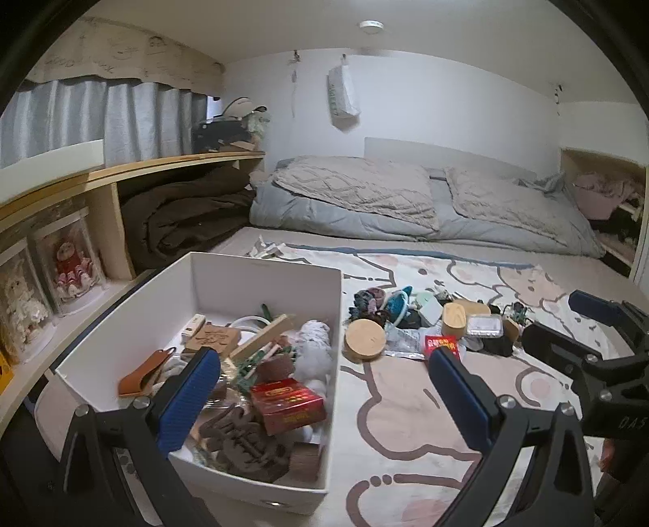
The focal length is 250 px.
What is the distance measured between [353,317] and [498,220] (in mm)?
906

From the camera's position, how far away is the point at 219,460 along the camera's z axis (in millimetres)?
164

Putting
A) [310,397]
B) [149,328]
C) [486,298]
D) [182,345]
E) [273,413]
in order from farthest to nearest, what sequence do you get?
[486,298], [182,345], [149,328], [310,397], [273,413]

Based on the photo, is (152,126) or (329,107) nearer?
(152,126)

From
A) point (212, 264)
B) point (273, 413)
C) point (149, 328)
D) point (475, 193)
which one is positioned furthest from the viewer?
point (475, 193)

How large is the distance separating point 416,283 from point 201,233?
1.931ft

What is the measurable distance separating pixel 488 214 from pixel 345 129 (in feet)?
2.75

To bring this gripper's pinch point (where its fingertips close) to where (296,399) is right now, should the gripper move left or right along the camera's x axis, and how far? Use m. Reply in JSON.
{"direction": "left", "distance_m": 0.023}

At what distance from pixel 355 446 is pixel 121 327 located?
30.8 cm

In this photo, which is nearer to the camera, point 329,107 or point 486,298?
point 486,298

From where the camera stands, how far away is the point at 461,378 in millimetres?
79

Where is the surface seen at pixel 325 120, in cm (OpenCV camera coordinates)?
(1.8, -85.3, 115.0)

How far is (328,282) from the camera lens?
379 millimetres

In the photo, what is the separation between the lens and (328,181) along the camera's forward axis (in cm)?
94.6

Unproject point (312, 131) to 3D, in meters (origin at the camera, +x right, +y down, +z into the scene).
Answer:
(-0.050, -0.797, 1.190)

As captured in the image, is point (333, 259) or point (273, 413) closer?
point (273, 413)

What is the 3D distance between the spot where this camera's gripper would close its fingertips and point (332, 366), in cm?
14.0

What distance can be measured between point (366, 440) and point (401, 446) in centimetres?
4.1

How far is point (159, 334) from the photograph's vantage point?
0.31 metres

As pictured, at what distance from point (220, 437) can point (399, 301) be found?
34.9 centimetres

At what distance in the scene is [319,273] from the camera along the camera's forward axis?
0.38m

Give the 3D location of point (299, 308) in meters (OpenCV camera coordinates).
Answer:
(-0.036, 0.048, 0.403)

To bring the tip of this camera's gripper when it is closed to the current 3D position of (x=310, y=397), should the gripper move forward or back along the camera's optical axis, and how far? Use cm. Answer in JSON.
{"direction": "forward", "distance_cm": 7.5}

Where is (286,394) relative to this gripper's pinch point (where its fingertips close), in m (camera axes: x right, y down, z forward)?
(-0.034, 0.077, 0.090)

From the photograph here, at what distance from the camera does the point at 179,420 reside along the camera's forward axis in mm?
69

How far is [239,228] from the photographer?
926 millimetres

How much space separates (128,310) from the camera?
0.791 feet
